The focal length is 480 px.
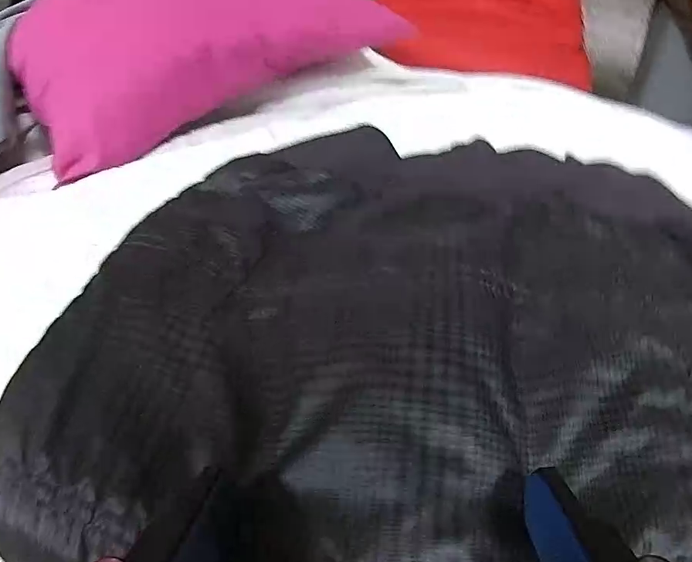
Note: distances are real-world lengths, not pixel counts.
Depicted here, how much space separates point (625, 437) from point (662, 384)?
29mm

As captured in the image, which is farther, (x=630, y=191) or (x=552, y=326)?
(x=630, y=191)

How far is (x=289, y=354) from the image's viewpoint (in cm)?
14.5

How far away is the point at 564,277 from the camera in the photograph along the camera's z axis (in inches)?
6.72

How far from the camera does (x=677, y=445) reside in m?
0.108

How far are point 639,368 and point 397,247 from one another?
0.342 feet

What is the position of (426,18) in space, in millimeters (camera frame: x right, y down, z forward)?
(126, -449, 707)

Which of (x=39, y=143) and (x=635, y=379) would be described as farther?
(x=39, y=143)

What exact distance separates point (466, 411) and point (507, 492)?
0.083 feet

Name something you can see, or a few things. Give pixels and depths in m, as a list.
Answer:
- red cushion [484,13]: 0.699 m
- pink pillow [183,45]: 0.377 m
- large black quilted jacket [453,360]: 0.135 m

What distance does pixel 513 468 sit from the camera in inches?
4.33

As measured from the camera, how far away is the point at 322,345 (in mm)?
146

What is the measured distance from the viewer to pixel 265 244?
0.676ft

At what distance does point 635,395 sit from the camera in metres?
0.123

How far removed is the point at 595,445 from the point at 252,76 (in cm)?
42.0

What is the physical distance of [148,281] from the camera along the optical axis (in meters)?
0.175

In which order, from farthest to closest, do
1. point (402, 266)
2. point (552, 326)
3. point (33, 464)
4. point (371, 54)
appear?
point (371, 54) > point (402, 266) > point (552, 326) > point (33, 464)

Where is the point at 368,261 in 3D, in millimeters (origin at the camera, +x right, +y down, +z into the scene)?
(9, -8, 184)
